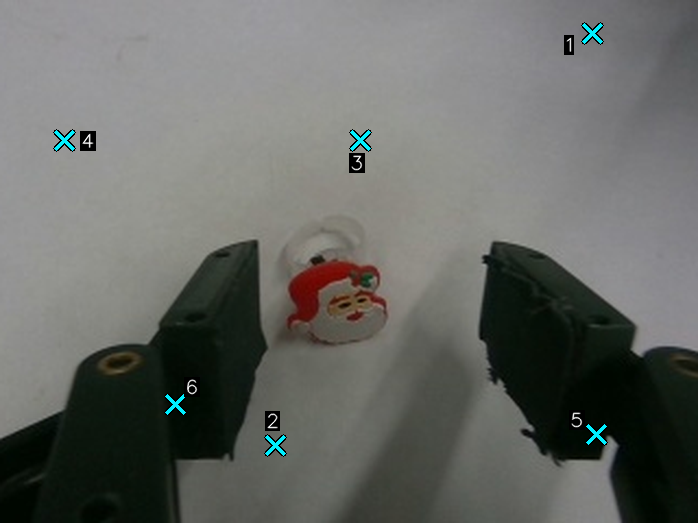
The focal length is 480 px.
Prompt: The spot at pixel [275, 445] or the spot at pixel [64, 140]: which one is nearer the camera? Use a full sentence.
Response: Between the spot at pixel [275, 445] and the spot at pixel [64, 140], the one more in the foreground is the spot at pixel [275, 445].

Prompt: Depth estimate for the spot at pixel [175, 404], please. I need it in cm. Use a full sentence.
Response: The distance between the lens and the spot at pixel [175, 404] is 7.0cm.

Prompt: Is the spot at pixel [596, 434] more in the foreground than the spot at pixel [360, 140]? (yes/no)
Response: Yes

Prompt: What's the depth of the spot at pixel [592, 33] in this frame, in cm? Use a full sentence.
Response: The camera sees the spot at pixel [592, 33] at a depth of 17.0cm.

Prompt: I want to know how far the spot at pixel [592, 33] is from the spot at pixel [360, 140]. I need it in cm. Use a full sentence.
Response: distance from the spot at pixel [592, 33] to the spot at pixel [360, 140] is roughly 9.7cm

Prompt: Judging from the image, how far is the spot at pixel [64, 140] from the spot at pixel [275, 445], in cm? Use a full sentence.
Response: The vector from the spot at pixel [64, 140] to the spot at pixel [275, 445] has a length of 11.0cm.

